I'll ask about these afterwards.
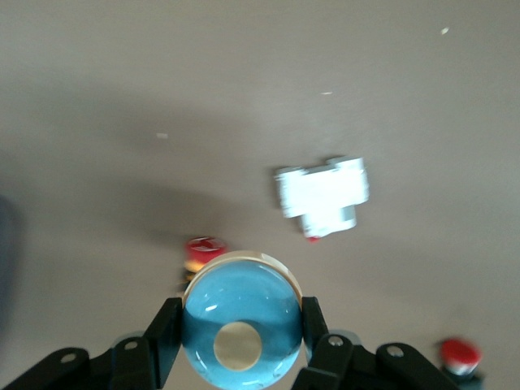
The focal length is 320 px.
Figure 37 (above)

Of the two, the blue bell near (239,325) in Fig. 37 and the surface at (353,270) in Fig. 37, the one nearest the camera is the blue bell near (239,325) in Fig. 37.
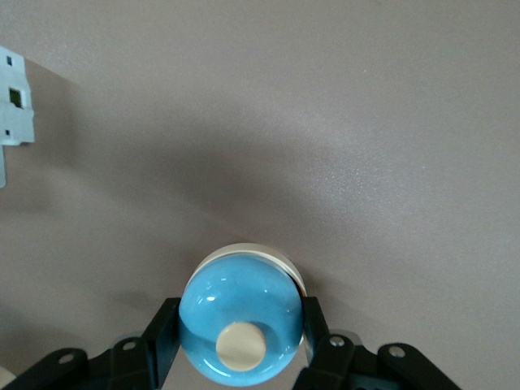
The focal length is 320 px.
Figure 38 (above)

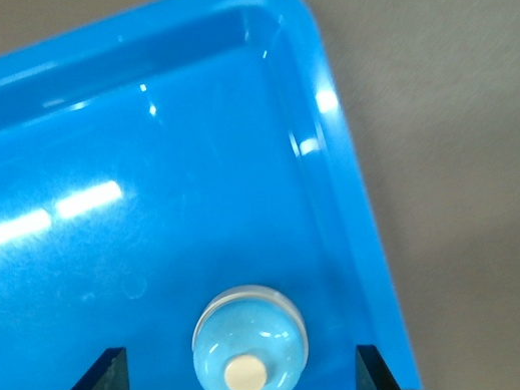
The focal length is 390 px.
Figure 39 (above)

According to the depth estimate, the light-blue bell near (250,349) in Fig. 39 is 183 millimeters from the camera.
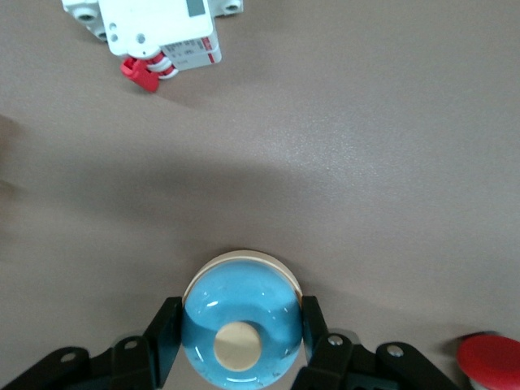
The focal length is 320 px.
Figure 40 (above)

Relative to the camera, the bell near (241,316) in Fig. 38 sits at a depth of 127 millimeters.
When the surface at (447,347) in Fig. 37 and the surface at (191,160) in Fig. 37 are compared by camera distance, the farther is the surface at (447,347) in Fig. 37.
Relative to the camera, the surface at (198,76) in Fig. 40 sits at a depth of 164 millimeters.
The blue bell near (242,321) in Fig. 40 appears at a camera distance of 129 millimeters.
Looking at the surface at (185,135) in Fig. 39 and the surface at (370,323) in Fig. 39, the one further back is the surface at (185,135) in Fig. 39.
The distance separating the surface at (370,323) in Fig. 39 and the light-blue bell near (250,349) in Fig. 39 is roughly 61 millimeters.
